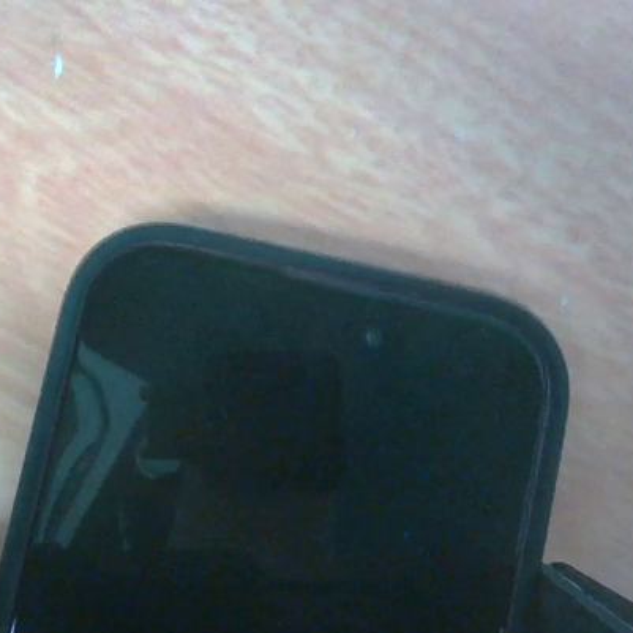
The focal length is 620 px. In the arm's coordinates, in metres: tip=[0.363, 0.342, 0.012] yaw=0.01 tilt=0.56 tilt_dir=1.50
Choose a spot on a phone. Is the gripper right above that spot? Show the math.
Phone: pixel (275, 543)
Spot straight below the gripper: (252, 594)
Error right in the image ≈ 0.003 m
Error up in the image ≈ 0.008 m
Image right, in the arm's axes = (cos(yaw), sin(yaw)) = (cos(0.01), sin(0.01)) = (1.000, 0.010)
Image up, in the arm's axes = (-sin(yaw), cos(yaw)) = (-0.010, 1.000)
Move = error right × image right + error up × image up = 0.003 × (1.000, 0.010) + 0.008 × (-0.010, 1.000) = (0.003, 0.008) m
Goal = tip + move = (0.363, 0.342) + (0.003, 0.008) = (0.366, 0.350) m
Length of the move = √(0.003² + 0.008²) = 0.009 m
Lined up (within 0.02 m)? 0.009 < 0.02, so yes
